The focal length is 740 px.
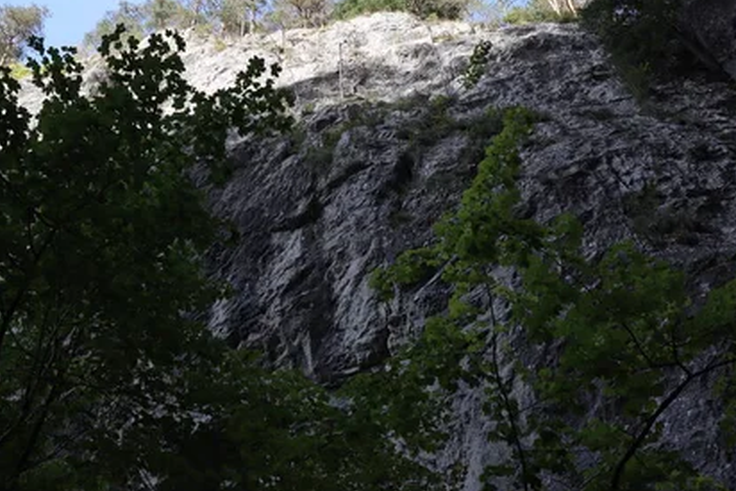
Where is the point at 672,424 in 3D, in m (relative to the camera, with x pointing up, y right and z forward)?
(-2.45, 4.17, 10.68)

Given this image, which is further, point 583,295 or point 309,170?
point 309,170

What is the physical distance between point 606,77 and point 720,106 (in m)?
3.51

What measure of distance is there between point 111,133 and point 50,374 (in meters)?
2.38

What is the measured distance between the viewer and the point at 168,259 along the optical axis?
21.1 ft

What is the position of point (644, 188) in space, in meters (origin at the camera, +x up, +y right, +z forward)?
(1.22, 5.80, 16.02)

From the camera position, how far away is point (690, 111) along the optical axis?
20.8 metres

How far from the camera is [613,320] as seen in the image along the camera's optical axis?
17.4 ft

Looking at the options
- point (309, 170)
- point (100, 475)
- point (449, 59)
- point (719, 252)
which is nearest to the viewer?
point (100, 475)

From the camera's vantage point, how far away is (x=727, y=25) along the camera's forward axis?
22776mm

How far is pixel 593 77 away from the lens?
23.4 metres

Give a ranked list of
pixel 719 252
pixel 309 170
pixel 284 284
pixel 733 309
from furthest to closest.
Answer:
pixel 309 170 → pixel 284 284 → pixel 719 252 → pixel 733 309

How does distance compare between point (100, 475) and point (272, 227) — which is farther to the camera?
point (272, 227)

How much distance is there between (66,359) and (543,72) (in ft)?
69.0

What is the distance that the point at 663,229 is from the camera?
14.5m

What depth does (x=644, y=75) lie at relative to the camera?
22633mm

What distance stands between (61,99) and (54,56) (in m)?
0.36

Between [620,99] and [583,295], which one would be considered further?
[620,99]

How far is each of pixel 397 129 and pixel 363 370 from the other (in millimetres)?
9496

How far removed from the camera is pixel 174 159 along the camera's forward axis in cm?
622

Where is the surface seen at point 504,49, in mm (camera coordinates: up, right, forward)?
(7104, 4919, 26832)

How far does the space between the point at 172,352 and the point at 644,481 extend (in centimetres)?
384

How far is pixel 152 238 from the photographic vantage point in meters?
5.88
